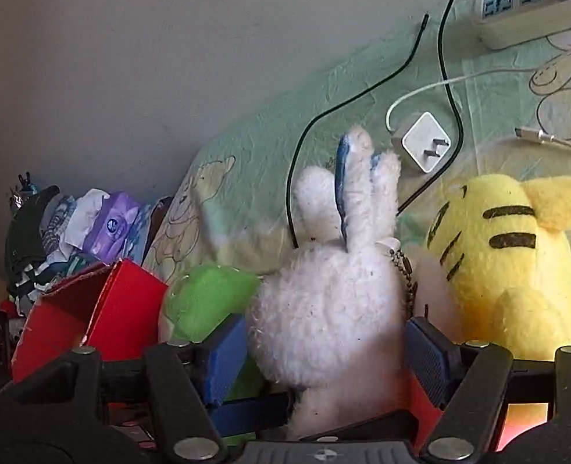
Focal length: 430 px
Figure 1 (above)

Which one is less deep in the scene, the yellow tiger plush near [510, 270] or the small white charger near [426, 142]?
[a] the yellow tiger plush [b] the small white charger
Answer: a
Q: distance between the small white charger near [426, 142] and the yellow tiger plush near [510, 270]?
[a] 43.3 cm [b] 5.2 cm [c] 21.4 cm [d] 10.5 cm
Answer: c
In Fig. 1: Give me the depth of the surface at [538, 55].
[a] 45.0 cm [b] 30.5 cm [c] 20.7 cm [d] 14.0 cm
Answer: b
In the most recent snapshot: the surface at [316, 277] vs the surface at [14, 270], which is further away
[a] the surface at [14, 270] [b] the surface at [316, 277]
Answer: a
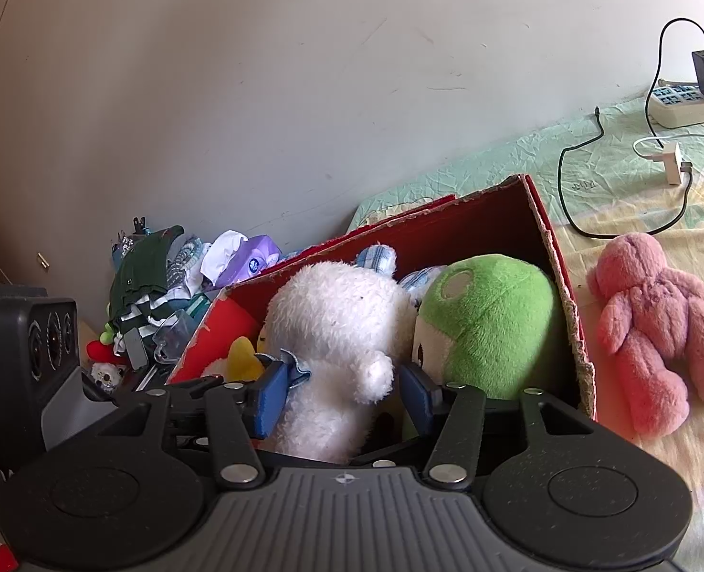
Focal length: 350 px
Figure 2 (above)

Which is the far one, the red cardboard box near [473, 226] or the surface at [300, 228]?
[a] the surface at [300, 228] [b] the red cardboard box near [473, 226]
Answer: a
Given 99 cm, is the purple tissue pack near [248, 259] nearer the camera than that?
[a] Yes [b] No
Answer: a
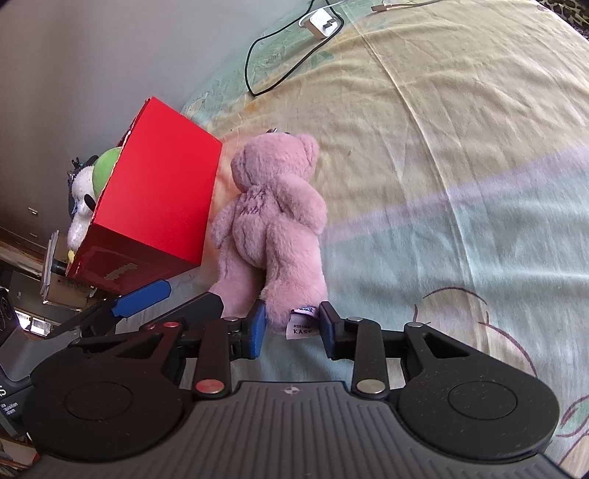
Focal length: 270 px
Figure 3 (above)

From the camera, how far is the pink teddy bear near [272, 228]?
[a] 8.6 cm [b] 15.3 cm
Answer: b
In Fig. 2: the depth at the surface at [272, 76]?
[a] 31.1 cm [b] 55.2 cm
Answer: b
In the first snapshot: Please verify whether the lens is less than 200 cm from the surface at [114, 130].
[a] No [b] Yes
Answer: b
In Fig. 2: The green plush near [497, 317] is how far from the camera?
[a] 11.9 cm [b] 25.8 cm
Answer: a
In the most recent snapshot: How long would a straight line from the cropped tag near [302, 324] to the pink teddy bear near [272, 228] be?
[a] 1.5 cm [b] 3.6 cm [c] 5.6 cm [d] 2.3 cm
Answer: c
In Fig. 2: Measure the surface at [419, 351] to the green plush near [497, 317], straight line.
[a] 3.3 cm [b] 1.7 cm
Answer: a
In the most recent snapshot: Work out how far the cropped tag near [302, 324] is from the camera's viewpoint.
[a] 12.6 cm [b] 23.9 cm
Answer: a
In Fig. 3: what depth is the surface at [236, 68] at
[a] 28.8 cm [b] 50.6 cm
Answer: b
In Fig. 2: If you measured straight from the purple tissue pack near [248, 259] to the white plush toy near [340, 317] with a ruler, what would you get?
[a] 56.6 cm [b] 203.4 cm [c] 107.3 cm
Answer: a
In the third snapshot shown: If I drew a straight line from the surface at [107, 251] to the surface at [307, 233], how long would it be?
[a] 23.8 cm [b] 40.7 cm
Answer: a
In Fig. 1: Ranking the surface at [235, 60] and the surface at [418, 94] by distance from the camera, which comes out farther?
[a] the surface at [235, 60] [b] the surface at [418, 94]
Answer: a
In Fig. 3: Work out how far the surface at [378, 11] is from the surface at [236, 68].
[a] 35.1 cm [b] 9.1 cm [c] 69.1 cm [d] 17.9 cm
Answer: a
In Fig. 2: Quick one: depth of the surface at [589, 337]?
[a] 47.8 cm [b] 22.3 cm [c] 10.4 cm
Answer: b
